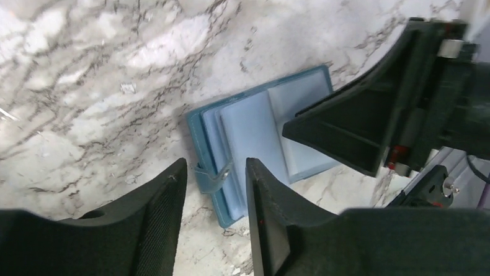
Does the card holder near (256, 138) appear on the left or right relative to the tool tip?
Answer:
Right.
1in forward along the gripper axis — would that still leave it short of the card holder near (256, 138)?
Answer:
Yes.
